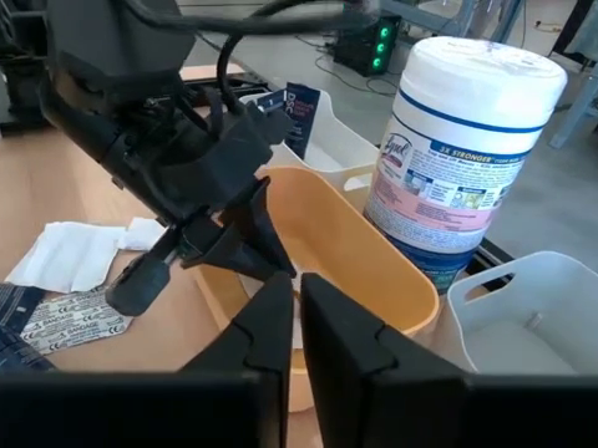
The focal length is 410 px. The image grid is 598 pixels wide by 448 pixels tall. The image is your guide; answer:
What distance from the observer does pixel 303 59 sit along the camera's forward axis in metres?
3.629

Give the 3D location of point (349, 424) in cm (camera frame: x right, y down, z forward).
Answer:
(0.8, 3.5, 7.1)

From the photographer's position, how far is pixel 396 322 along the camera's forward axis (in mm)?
324

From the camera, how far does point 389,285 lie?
0.330 m

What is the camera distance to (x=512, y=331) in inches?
14.68

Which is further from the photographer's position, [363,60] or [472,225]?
[363,60]

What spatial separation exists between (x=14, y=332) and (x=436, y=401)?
33.0 centimetres

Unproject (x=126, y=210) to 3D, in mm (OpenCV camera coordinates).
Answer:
(-191, -14, 431)

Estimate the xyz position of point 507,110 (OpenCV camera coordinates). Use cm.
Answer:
(13.2, -7.3, 27.0)

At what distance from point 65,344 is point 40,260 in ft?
0.331

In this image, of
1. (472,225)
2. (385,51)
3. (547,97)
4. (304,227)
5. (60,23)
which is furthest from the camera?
(385,51)

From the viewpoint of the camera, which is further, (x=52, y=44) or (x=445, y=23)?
(x=445, y=23)

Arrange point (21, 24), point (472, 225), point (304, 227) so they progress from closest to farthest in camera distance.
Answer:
point (21, 24), point (472, 225), point (304, 227)

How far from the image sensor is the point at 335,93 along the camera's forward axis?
3092mm

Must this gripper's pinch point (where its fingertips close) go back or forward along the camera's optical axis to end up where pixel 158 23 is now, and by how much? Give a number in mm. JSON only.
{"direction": "forward", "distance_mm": 72}

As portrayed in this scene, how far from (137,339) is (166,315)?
31 mm

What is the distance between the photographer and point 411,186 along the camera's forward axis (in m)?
0.319

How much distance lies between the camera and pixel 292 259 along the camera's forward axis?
15.86 inches

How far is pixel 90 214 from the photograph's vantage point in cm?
41.8

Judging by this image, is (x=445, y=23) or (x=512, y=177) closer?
(x=512, y=177)

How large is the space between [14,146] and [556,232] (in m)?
2.174

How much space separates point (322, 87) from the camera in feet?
10.321

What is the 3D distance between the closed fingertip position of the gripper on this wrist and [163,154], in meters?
0.161

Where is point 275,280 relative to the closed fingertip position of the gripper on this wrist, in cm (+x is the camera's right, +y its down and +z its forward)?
(-0.6, -0.4, -1.1)

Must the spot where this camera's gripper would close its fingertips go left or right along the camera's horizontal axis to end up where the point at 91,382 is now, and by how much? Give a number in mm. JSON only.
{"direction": "left", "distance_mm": 18}

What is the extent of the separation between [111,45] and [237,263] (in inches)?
6.21

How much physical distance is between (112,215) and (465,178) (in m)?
0.343
